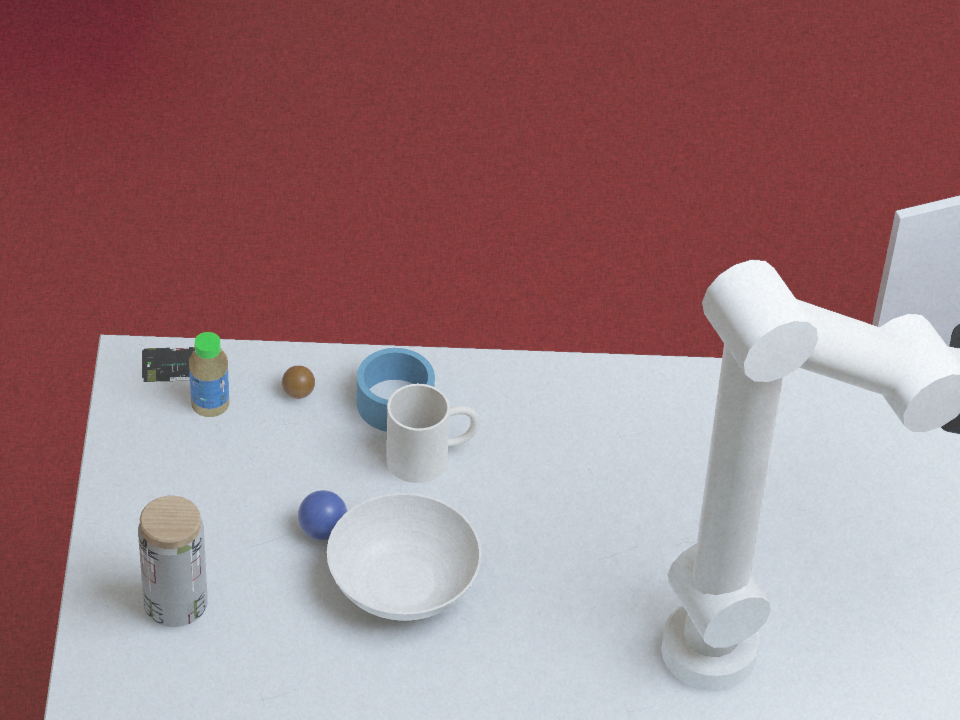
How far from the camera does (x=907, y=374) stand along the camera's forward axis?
275.9 centimetres

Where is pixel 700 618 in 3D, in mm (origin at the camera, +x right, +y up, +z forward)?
(235, -275, 2995)

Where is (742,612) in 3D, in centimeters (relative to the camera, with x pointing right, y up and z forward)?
(27.9, -26.9, 299.4)

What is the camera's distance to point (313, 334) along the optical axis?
4423 millimetres

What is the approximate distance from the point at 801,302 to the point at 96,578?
905mm

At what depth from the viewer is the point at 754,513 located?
289.5 centimetres

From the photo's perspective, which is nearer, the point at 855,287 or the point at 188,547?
the point at 188,547

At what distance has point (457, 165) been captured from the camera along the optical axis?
469.7 cm

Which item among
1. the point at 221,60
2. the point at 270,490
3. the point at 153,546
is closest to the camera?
the point at 153,546

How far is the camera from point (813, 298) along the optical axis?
4.520 m

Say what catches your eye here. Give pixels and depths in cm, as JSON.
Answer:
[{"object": "mug", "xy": [422, 432], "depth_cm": 319.6}]

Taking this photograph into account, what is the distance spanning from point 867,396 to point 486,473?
0.478 meters

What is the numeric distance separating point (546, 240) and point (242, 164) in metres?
0.528

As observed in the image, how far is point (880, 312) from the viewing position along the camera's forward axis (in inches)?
141.76

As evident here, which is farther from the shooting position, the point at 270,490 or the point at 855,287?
the point at 855,287

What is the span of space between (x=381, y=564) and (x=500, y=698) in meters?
0.223

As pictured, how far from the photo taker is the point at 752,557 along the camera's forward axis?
2961mm

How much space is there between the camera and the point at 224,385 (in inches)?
129.56
